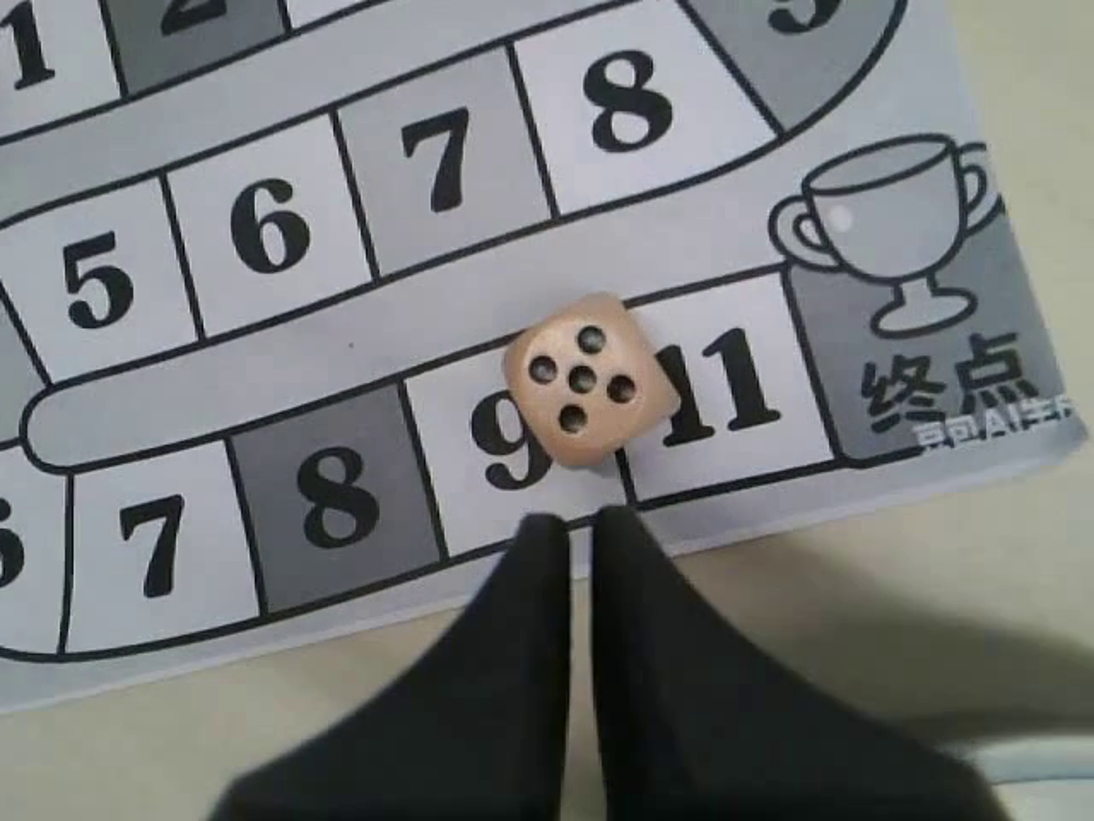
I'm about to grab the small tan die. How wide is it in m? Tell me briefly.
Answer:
Looks like 0.029 metres.
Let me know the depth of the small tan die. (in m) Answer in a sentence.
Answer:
The small tan die sits about 0.168 metres away.
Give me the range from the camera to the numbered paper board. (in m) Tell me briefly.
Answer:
0.208 metres, roughly.
